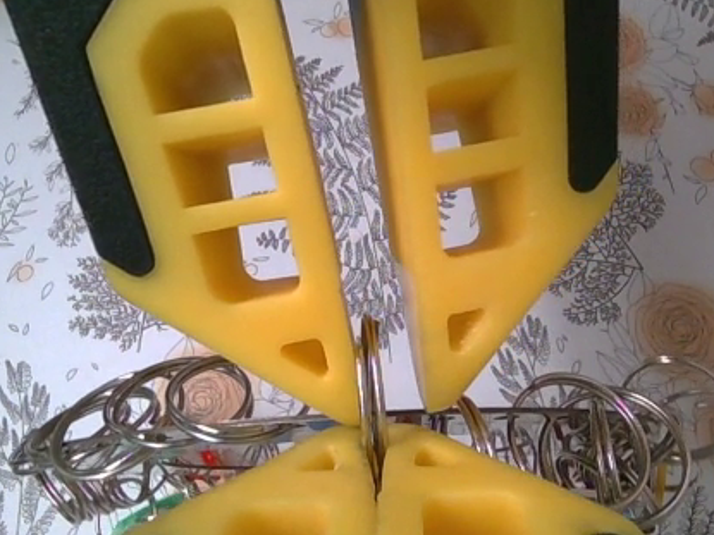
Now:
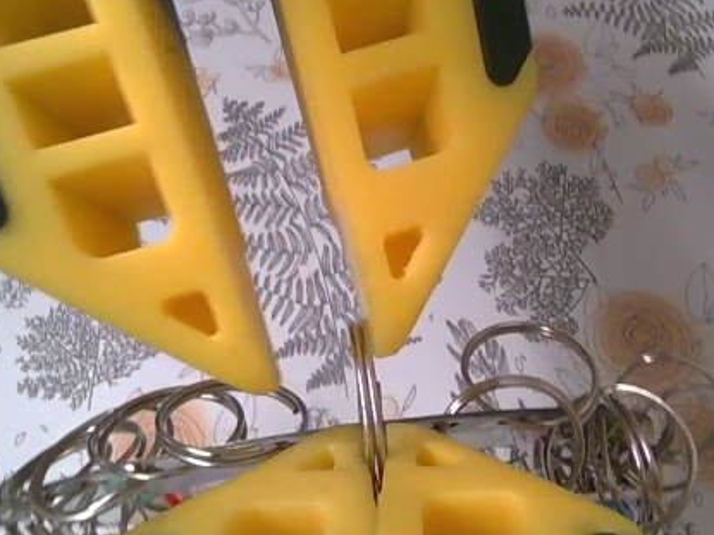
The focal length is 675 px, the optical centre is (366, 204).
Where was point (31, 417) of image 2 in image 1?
[82, 354]
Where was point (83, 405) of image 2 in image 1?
[133, 347]
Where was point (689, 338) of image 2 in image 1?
out of view
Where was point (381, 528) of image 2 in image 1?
on the gripper
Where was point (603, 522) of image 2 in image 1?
on the gripper
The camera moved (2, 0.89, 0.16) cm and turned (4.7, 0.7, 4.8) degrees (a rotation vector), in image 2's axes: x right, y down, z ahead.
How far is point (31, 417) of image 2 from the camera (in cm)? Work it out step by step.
In image 1: (82, 354)
Lens distortion: small
Corrected for the turn = (82, 354) rotated by (-4.7, -0.7, -4.8) degrees = (82, 439)
Shift in x = 82 − 31 = 51 px
Pixels from centre = 82 − 366 = -284 px
Depth = (focal length × move right − pixels from centre × move ahead) ÷ shift = (675 × 2 − (-284) × 0.16) ÷ 51 = (1350 − (-45.44)) ÷ 51 = 1395.44 ÷ 51 = 27.4 cm
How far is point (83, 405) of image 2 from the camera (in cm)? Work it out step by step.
In image 1: (133, 347)
Lens distortion: small
Corrected for the turn = (133, 347) rotated by (-4.7, -0.7, -4.8) degrees = (134, 427)
Shift in x = 134 − 83 = 51 px
Pixels from centre = 134 − 366 = -232 px
Depth = (focal length × move right − pixels from centre × move ahead) ÷ shift = (675 × 2 − (-232) × 0.16) ÷ 51 = (1350 − (-37.12)) ÷ 51 = 1387.12 ÷ 51 = 27.2 cm
